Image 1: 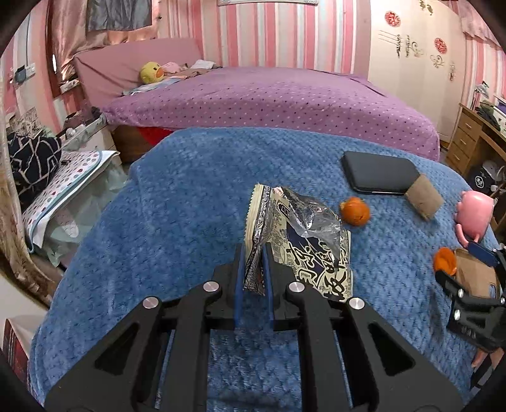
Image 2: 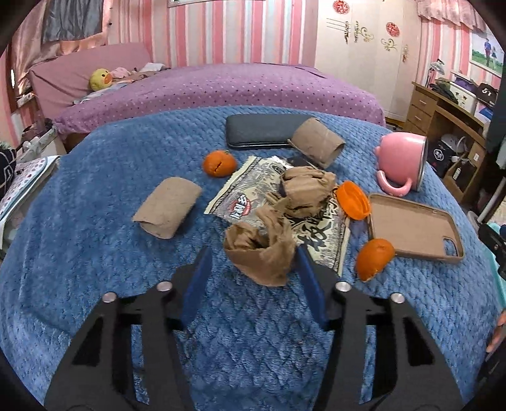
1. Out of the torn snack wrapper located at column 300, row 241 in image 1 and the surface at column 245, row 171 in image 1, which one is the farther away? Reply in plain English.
Given the torn snack wrapper located at column 300, row 241 in image 1 and the surface at column 245, row 171 in image 1, the farther one from the lens is the surface at column 245, row 171 in image 1.
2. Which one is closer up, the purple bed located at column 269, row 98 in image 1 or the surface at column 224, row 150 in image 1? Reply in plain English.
Comparing how far the purple bed located at column 269, row 98 in image 1 and the surface at column 224, row 150 in image 1 are from the camera, the nearer is the surface at column 224, row 150 in image 1.
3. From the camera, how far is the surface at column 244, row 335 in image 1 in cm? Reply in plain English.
Judging by eye, the surface at column 244, row 335 in image 1 is 12.9 cm from the camera.
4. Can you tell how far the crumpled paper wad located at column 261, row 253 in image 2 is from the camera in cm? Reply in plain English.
The crumpled paper wad located at column 261, row 253 in image 2 lies at roughly 10.5 cm from the camera.
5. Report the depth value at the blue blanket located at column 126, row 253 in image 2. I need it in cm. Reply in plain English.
The depth at the blue blanket located at column 126, row 253 in image 2 is 13.8 cm.
